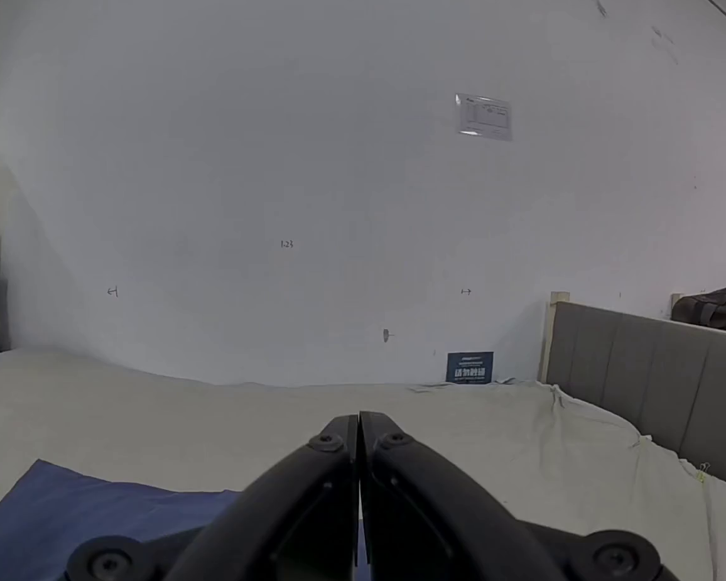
Question: Estimate the camera's range to the spot at [399, 440]. Answer in a sentence.
Answer: I'd estimate 3 inches.

Question: Depth to the spot at [242, 2], please. Tell me briefly.
Answer: Maybe 40 inches.

Question: How far apart are the spot at [242, 2] and the spot at [417, 69] in real space, point to point? Tell me briefly.
Answer: 29 inches

Question: please estimate depth for the spot at [417, 69]
Answer in a sentence.
Answer: That's 44 inches.

Question: So how far is the spot at [241, 81] from the spot at [537, 299]? Answer in a sentence.
Answer: It comes to 53 inches.

Question: Would the spot at [642, 65] be farther from the viewpoint than the spot at [197, 40]? Yes or no?
Answer: yes

Question: How far does the spot at [197, 40] sit from the spot at [642, 65]? Answer in a sentence.
Answer: I'd say 82 inches.

